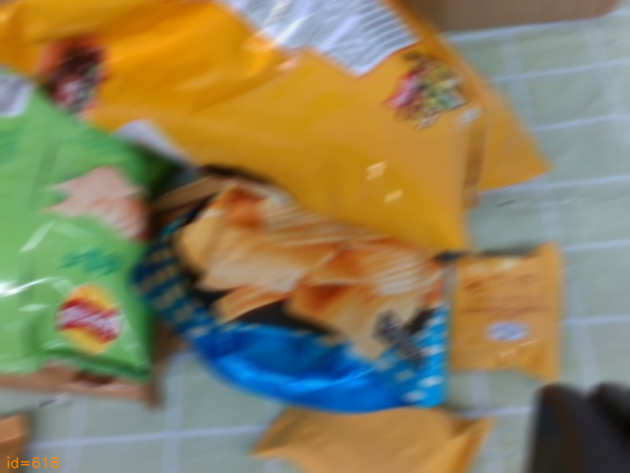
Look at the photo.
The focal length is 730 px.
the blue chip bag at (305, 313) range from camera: 279 millimetres
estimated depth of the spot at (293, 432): 315 millimetres
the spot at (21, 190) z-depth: 333 millimetres
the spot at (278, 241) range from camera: 302 millimetres
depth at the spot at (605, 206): 374 millimetres
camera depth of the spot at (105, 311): 320 millimetres
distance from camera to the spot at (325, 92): 256 millimetres
